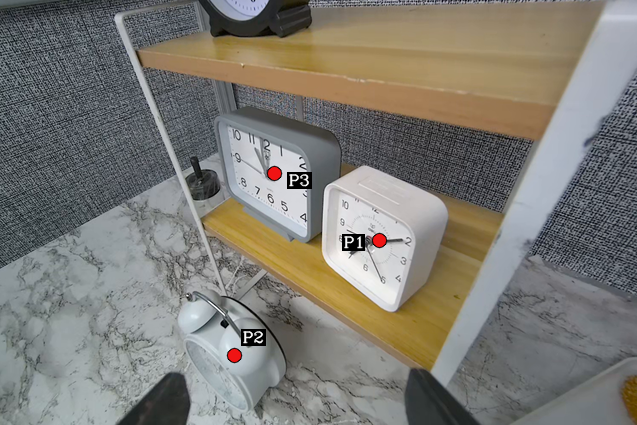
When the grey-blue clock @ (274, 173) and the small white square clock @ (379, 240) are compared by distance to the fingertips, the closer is the small white square clock.
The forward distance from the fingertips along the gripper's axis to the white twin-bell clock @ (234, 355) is 126 mm.
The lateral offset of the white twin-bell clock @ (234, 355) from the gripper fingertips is 59 mm to the left.
